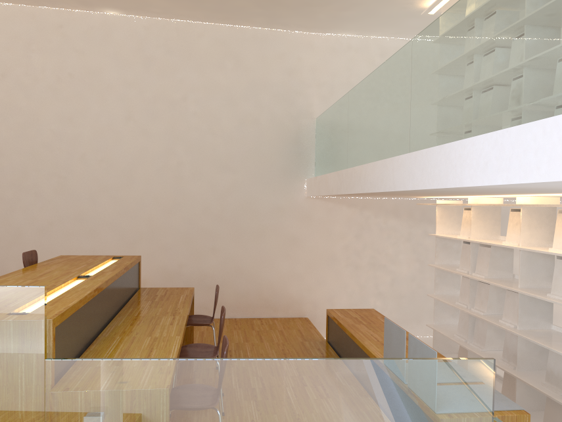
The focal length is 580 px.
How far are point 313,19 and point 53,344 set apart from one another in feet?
17.3

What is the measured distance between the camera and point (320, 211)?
293 inches

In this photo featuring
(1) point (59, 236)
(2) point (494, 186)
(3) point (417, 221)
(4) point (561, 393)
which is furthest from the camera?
(3) point (417, 221)

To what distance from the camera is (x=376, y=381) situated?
2593mm

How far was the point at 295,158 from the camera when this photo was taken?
7.40 meters

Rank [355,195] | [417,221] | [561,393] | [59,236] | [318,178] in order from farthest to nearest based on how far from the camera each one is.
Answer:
[417,221] → [59,236] → [318,178] → [355,195] → [561,393]

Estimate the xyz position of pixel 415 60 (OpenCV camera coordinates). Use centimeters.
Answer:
(86, -96, 371)

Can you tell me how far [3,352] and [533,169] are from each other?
2286 mm

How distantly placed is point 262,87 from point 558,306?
4.96 meters

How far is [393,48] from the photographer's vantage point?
7.52m

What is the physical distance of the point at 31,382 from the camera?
8.34 ft

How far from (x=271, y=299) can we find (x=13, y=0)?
183 inches

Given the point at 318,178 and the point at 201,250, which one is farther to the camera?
the point at 201,250

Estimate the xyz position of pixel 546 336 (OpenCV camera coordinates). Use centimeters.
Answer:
(198, 94, 427)

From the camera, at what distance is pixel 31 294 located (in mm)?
2537

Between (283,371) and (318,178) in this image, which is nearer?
(283,371)

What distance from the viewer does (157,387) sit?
2.56 meters

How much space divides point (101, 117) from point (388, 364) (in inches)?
219

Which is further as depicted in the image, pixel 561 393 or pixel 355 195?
pixel 355 195

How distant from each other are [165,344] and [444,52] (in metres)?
2.33

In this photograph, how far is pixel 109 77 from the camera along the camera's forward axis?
7135 mm

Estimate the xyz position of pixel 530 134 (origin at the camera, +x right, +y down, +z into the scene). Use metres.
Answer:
(0.91, -0.28, 2.11)

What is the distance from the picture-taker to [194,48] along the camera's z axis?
7241mm
